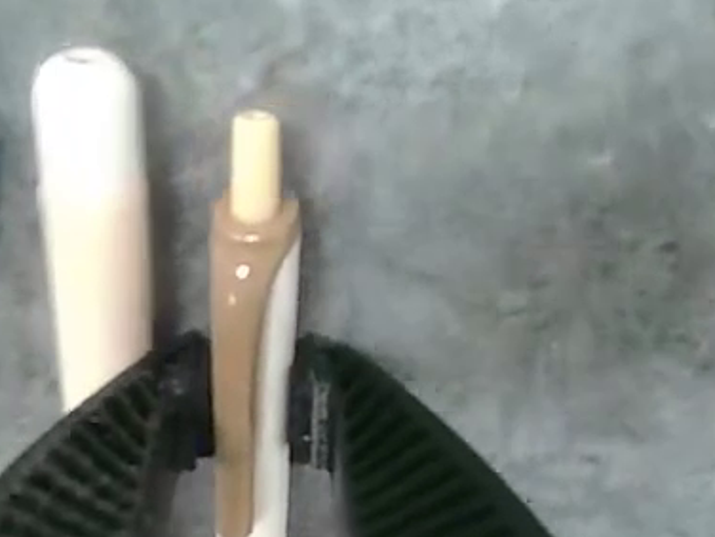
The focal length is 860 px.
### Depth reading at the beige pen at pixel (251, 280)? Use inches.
3.9 in

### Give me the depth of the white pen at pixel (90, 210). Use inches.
3.8 in

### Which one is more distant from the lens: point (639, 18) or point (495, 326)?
point (495, 326)

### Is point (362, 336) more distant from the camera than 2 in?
yes

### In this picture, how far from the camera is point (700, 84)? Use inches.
3.7 in

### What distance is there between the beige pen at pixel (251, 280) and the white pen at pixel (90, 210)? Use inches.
0.8 in

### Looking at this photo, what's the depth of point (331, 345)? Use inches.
4.4 in

